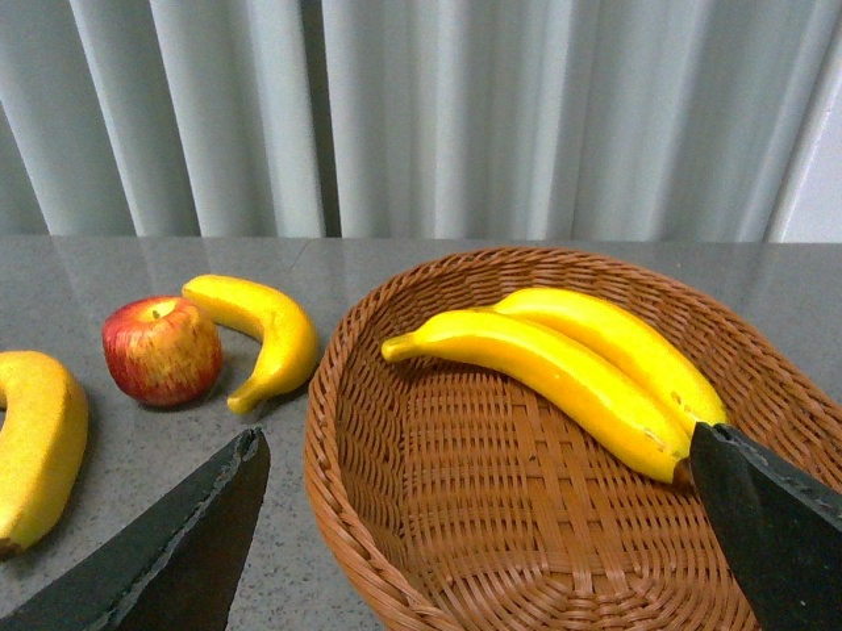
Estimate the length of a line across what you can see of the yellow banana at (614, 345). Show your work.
True span ≈ 16.5 cm
Edges: (526, 288), (727, 417)
Apparent span = sqrt((727 - 526)^2 + (417 - 288)^2) = 239 px
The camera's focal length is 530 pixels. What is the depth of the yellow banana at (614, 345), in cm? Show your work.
Distance from the camera = focal length * true span / apparent span = 530 * 16.5 / 239 = 36.6 cm
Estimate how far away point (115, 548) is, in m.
0.068
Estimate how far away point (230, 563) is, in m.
0.086
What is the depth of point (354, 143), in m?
0.591
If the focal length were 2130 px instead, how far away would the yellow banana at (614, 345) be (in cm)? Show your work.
Distance from the camera = focal length * true span / apparent span = 2130 * 16.5 / 239 = 147.1 cm
